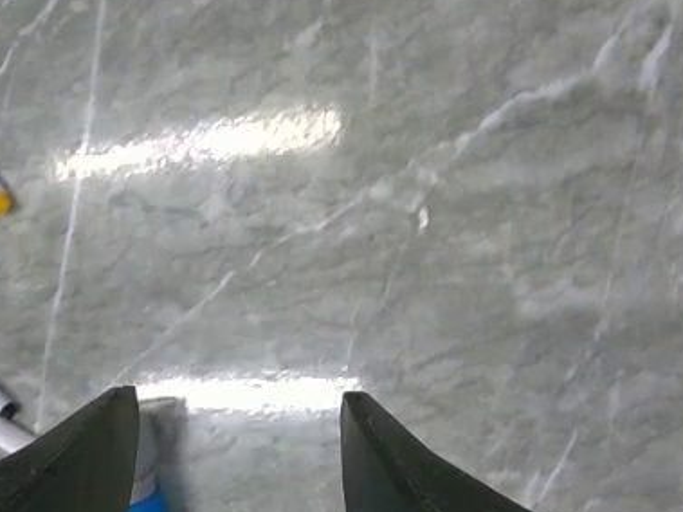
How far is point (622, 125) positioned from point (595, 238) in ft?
0.131

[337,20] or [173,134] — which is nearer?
[337,20]

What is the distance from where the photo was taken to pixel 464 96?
0.273 m

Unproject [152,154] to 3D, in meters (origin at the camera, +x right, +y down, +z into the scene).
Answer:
(-0.083, -0.044, 0.307)

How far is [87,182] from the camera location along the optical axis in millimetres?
317

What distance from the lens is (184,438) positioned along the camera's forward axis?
321 mm

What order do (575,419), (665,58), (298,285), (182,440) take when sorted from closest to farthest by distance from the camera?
(665,58), (575,419), (298,285), (182,440)

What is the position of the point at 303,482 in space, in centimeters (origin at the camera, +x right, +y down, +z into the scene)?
(-1.7, 10.0, 30.8)

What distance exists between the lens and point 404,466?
9.9cm

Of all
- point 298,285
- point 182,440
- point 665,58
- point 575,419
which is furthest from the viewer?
point 182,440

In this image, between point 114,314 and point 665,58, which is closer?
point 665,58

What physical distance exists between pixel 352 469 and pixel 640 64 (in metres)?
0.194

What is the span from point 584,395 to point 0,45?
0.965 feet

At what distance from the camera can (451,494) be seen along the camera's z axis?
0.089m

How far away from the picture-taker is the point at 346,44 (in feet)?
0.922

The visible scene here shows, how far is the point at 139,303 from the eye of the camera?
12.51 inches

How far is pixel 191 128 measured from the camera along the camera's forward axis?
30.1 centimetres

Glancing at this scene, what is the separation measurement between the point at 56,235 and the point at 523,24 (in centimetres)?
21.8

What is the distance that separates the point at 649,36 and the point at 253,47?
0.143 metres

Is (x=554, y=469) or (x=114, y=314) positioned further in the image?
(x=114, y=314)

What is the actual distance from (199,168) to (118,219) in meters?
0.047

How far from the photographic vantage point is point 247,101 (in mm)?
293

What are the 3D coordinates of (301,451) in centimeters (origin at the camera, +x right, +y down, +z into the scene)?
(-1.8, 8.6, 30.6)
